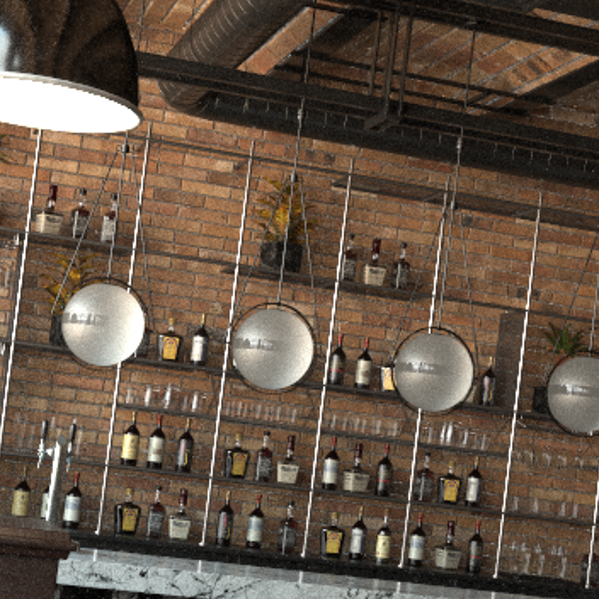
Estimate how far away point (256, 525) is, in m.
8.21
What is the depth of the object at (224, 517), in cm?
817.2
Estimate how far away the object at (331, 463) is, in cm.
835.4
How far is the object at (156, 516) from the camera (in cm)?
810.2
